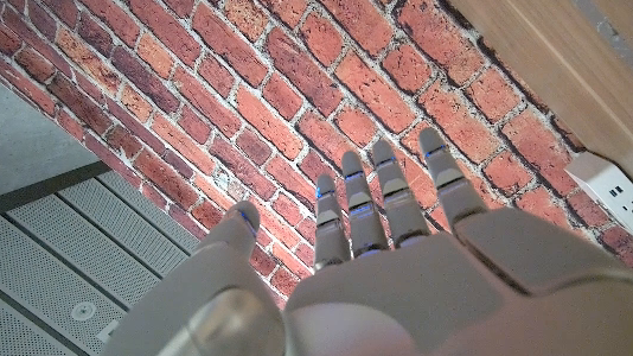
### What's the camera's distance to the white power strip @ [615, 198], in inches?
Approximately 15.9 in

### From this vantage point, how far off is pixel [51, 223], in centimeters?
Approximately 125.2 cm

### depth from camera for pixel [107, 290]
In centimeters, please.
Approximately 120.9 cm

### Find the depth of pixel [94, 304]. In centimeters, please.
Approximately 114.5 cm

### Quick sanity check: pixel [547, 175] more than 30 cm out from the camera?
Yes

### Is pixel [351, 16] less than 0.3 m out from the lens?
No

